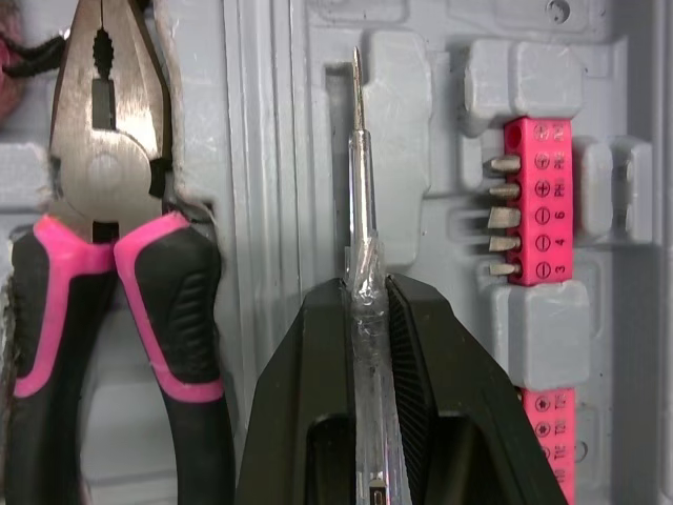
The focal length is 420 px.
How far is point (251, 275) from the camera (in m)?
0.103
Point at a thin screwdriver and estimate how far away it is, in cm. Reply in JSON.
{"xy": [358, 189], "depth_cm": 10.5}
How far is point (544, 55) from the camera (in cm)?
10.6
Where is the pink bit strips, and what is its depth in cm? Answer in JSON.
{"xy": [538, 201], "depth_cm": 11.2}
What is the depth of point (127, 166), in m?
0.098
